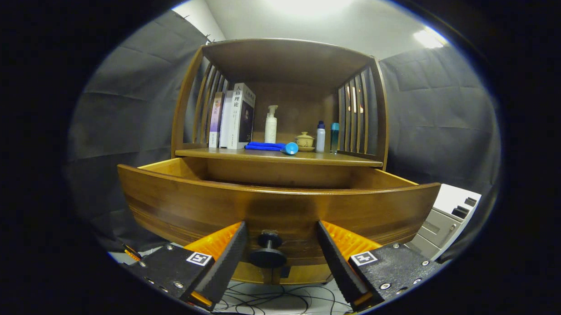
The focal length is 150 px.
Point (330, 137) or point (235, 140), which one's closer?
Point (235, 140) is closest.

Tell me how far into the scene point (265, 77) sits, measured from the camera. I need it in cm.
I'd estimate 57.5 centimetres.

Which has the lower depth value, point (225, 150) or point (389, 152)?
That would be point (225, 150).

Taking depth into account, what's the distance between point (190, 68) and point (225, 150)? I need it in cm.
About 30.5 centimetres apart.

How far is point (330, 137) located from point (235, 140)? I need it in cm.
Close to 37.3 centimetres.

